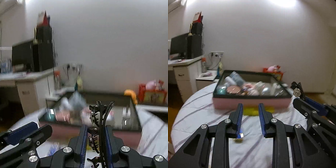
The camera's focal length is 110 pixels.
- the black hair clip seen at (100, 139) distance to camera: 9.9 centimeters
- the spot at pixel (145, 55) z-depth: 118.4 centimeters
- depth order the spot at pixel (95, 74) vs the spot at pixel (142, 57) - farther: the spot at pixel (95, 74)
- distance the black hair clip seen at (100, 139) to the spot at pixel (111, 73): 131.8 centimeters
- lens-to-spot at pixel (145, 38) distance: 112.8 centimeters
